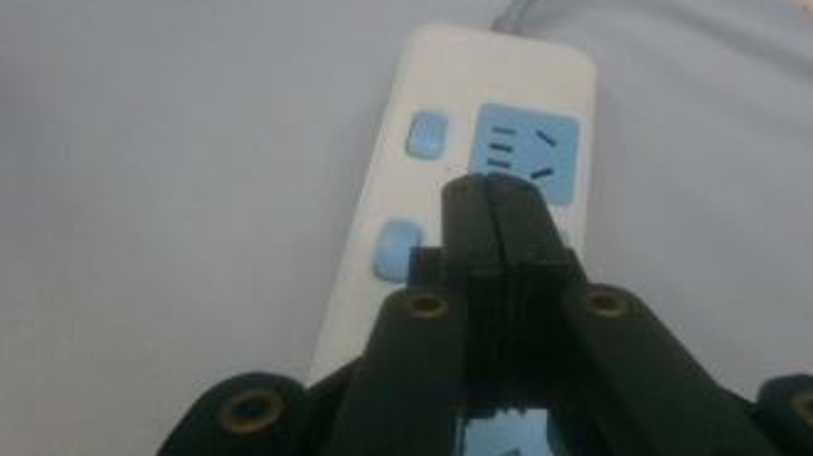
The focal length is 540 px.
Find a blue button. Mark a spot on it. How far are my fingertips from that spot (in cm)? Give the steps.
Where the fingertips would meet: pixel (480, 213), depth ≈ 11.2 cm
Blue button: pixel (397, 250), depth ≈ 16.0 cm
Ahead = object depth - fingertip depth = 16.0 - 11.2 = 4.8 cm
Right of the fingertips ≈ -2.1 cm
Down from the fingertips ≈ 1.4 cm
Distance = √(ahead² + right² + down²) = √(4.8² + (-2.1)² + 1.4²) = 5.4 cm
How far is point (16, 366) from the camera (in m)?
0.169
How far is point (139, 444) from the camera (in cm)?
16.1
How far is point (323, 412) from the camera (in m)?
0.063
